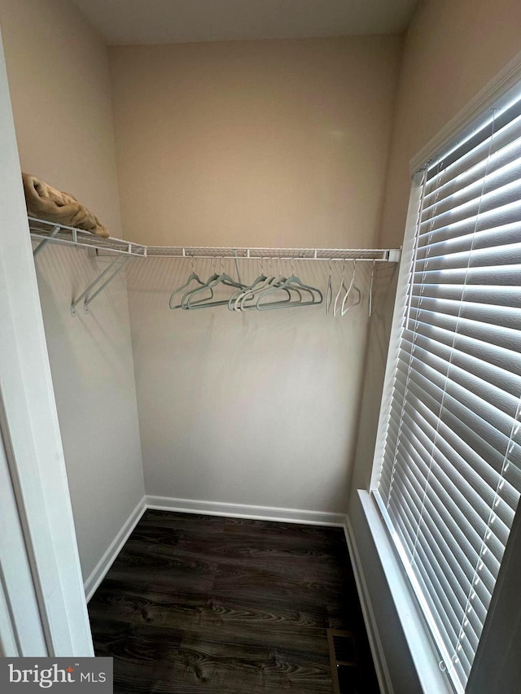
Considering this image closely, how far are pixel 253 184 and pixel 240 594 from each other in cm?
221

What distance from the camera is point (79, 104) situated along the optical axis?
1241 mm

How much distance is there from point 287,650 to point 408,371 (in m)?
1.38

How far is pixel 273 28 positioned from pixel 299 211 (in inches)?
31.2

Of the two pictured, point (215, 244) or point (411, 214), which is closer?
point (411, 214)

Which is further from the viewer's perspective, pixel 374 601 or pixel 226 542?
pixel 226 542

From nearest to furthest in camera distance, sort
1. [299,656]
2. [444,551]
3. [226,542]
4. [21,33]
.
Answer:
[444,551], [21,33], [299,656], [226,542]

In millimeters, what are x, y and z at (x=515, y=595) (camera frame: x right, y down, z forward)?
(472, 461, 508)

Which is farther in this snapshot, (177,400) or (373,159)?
(177,400)

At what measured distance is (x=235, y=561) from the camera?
5.39 ft

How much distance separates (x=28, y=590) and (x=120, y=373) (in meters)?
1.21

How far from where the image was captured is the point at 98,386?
147 centimetres

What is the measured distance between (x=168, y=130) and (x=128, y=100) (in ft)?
0.83

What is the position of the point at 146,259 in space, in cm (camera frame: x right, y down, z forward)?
(-67, -51, 162)

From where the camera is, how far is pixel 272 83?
1374 millimetres

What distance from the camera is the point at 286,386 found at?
1.73 metres

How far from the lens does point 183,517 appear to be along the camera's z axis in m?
1.95

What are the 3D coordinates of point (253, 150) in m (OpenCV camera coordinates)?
(-0.04, -1.04, 1.45)

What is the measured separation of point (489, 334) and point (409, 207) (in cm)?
70

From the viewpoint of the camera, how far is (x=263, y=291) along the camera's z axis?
147 centimetres

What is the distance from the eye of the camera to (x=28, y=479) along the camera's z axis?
52cm

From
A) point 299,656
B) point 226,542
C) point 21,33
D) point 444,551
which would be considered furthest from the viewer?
point 226,542

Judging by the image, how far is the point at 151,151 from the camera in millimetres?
1486
